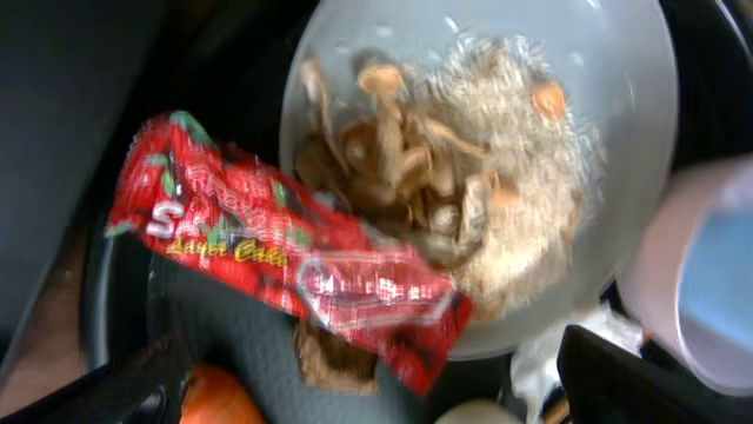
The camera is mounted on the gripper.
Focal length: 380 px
1. How far must I push the gripper forward so the fingertips line up with the red wrapper at (218, 212)? In centimetres, please.
2.1 centimeters
2. what's the forward distance to the grey plate at (602, 37) from the fingertips along the tool axis
a: 12.4 centimeters
b: 26.7 centimeters
a
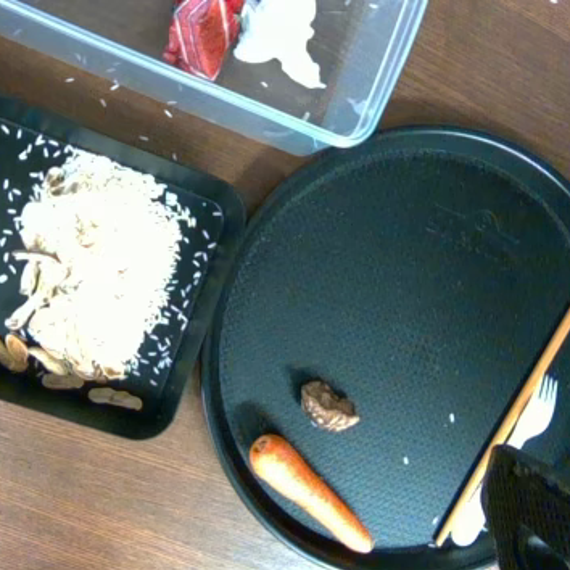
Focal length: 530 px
3. How far must I push the gripper forward so the fingertips line up with the red wrapper at (198, 29)?
a: 55.0 centimeters
b: 21.9 centimeters
c: 34.7 centimeters
d: 87.1 centimeters
c
4. what's the forward distance to the white tissue at (277, 31) from the fingertips along the tool axis
a: 16.6 centimeters
b: 36.0 centimeters
c: 7.6 centimeters
d: 3.5 centimeters
b
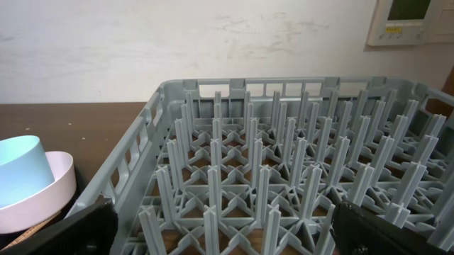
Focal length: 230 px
5. How far must I push the gripper forward so the fingertips line up with the white bowl at (27, 212)?
a: 17.1 centimeters
b: 8.4 centimeters
c: 5.9 centimeters
d: 12.0 centimeters
d
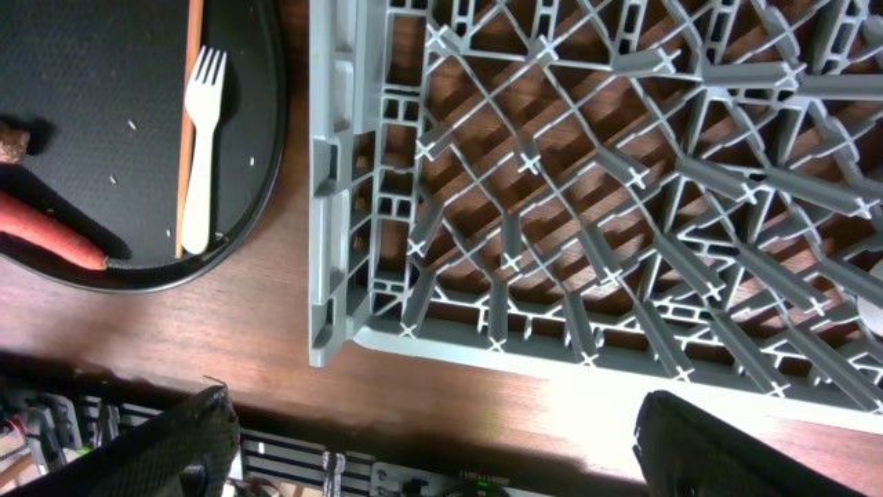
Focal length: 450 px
6. How far must I push the gripper forward so the fingertips line up with the carrot at (32, 227)?
a: 27.1 centimeters
b: 41.5 centimeters
a
